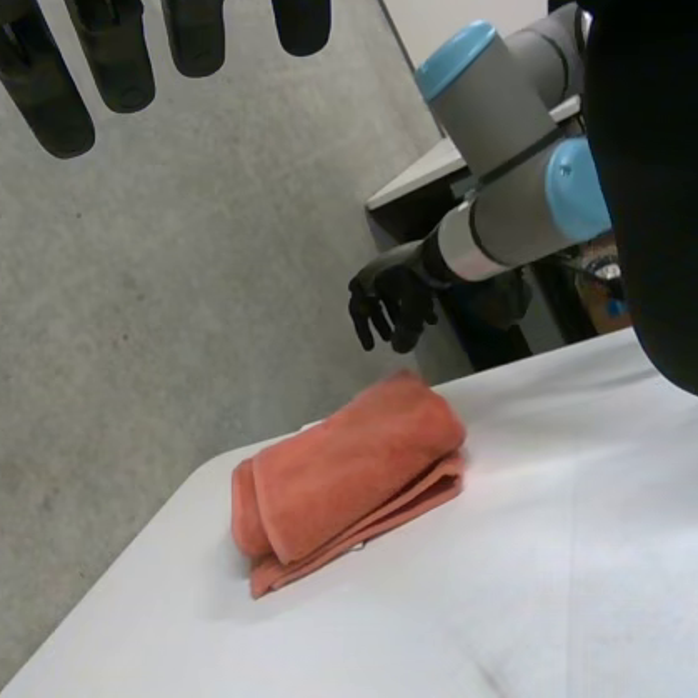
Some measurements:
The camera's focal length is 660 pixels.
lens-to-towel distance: 576 millimeters
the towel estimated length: 223 millimeters
